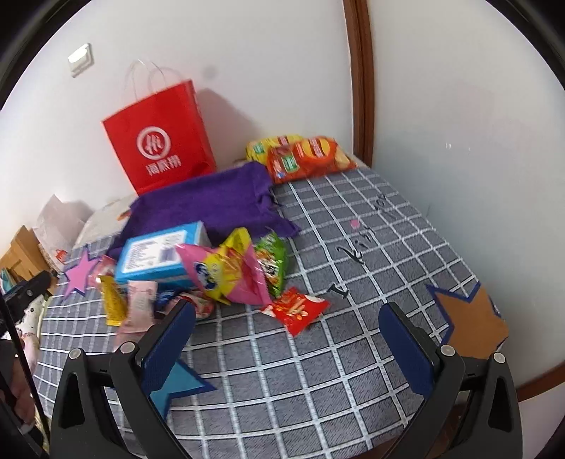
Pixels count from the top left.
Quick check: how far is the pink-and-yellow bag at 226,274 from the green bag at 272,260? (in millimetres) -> 67 mm
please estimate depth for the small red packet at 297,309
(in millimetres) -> 232 mm
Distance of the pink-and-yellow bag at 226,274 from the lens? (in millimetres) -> 242 mm
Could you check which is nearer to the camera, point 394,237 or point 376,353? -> Point 376,353
